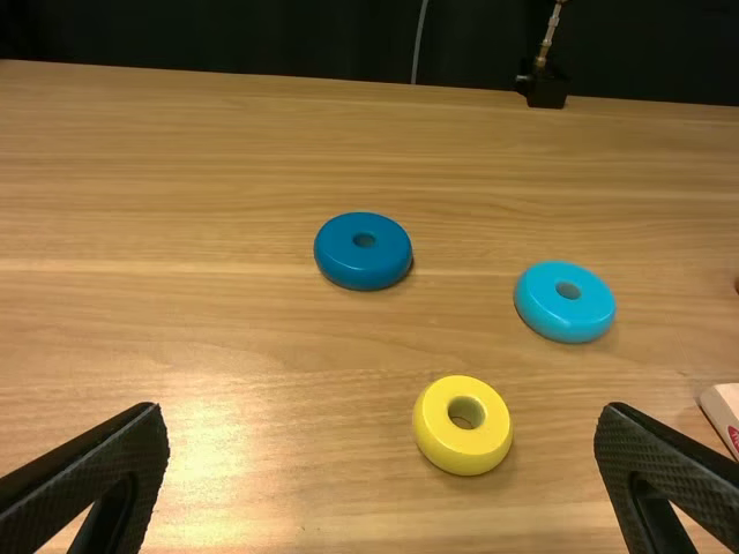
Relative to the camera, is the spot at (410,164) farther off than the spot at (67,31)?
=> Nope
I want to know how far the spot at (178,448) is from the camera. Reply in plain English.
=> I'd say 21.0 centimetres.
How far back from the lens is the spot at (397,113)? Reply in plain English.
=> 50.7 centimetres.
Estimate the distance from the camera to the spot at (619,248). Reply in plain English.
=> Maybe 35.7 centimetres.
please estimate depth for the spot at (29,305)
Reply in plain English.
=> Roughly 26.4 centimetres.
